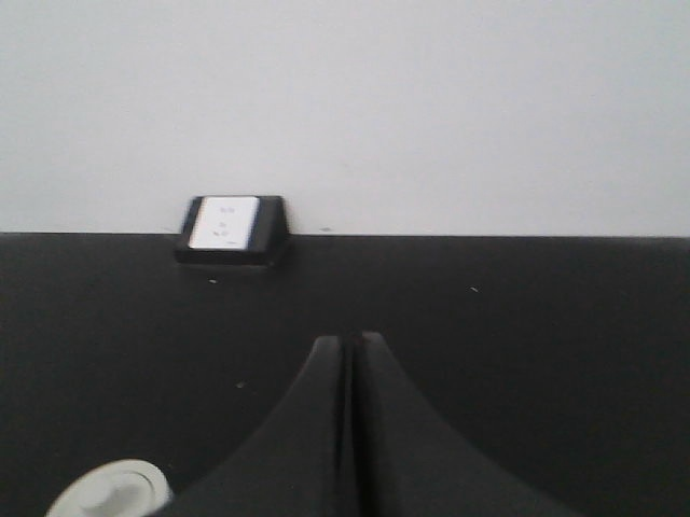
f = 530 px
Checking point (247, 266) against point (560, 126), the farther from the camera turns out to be point (247, 266).
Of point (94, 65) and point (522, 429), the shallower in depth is point (522, 429).
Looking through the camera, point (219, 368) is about 0.57 metres away.
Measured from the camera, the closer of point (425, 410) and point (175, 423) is point (425, 410).
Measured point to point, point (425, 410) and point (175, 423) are 0.48 metres apart.
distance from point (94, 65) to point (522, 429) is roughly 0.70 metres
